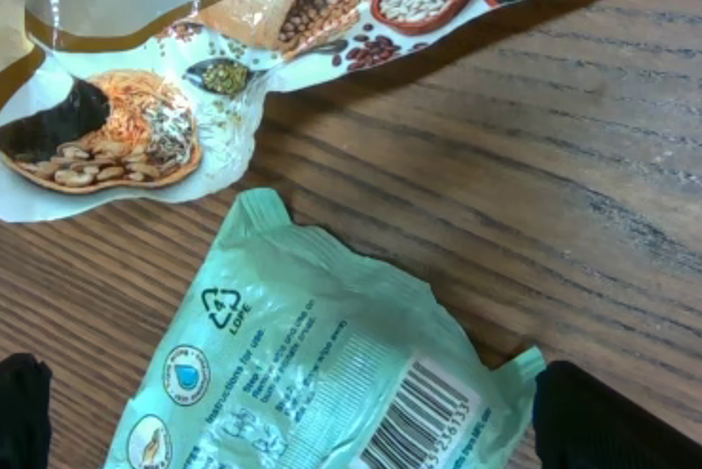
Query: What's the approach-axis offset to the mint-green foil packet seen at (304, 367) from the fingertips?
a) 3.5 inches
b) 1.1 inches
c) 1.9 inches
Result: b)
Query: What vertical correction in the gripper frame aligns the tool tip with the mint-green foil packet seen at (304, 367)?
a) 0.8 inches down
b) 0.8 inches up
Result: a)
